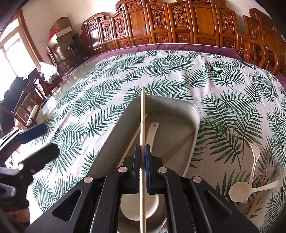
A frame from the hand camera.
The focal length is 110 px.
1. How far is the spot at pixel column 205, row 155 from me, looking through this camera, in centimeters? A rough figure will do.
16 centimeters
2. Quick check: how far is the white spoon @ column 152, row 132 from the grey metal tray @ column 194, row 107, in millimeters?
85 millimeters
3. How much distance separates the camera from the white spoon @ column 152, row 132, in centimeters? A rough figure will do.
20 centimeters
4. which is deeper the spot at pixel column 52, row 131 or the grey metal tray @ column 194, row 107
the spot at pixel column 52, row 131
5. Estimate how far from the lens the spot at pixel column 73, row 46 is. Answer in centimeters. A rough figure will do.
109 centimeters
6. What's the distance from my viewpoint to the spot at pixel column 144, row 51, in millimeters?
494 millimeters
